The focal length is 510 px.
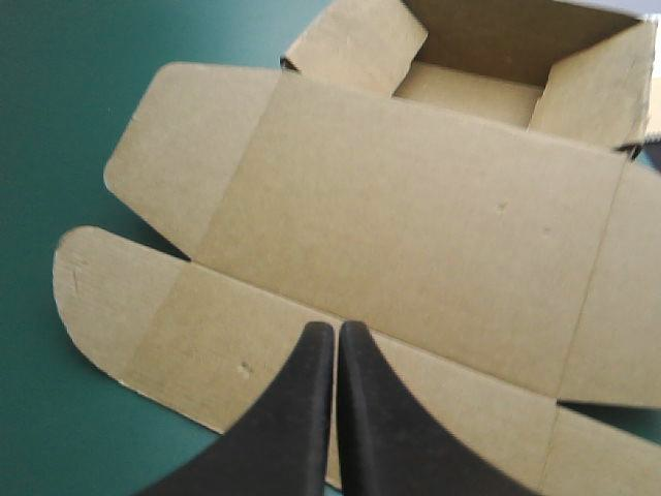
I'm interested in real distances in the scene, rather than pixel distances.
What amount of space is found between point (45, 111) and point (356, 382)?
1.695 ft

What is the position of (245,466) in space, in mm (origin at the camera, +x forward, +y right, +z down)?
(64, -11, 30)

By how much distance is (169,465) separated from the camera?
12.18 inches

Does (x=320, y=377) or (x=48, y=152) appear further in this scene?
(x=48, y=152)

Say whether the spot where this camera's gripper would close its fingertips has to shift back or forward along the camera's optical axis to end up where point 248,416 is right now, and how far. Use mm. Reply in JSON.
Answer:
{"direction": "back", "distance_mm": 44}

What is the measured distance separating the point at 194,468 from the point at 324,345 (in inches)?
1.71

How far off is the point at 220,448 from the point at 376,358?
39 mm

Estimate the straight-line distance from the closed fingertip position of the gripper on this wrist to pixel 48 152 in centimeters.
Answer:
44.3

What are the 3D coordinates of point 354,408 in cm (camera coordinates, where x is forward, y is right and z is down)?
(8.4, 0.4, 3.0)

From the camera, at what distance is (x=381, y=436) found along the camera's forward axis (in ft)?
0.241

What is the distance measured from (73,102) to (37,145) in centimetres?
5.9

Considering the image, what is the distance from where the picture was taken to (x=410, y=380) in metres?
0.282

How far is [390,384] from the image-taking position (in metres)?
0.089

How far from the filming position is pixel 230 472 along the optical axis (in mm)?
63

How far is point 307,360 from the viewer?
0.097 m

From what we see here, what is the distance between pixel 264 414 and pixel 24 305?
37.1 centimetres

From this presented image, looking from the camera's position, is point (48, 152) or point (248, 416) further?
point (48, 152)

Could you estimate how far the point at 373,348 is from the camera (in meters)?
0.104

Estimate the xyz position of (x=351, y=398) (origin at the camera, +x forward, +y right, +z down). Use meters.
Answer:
(0.089, 0.004, 0.030)

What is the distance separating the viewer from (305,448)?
0.070 meters

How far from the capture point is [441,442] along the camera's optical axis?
0.238ft

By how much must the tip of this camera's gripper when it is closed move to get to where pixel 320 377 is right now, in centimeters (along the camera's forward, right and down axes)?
(-3.1, -0.3, -0.5)
